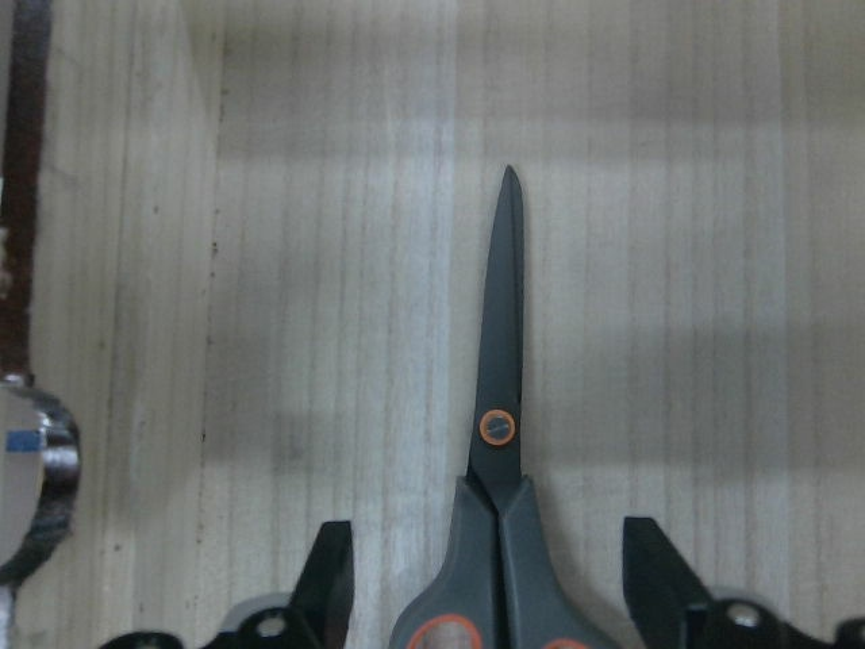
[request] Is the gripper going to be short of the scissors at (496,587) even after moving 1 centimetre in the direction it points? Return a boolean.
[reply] true
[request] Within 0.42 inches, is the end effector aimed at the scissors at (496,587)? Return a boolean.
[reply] false
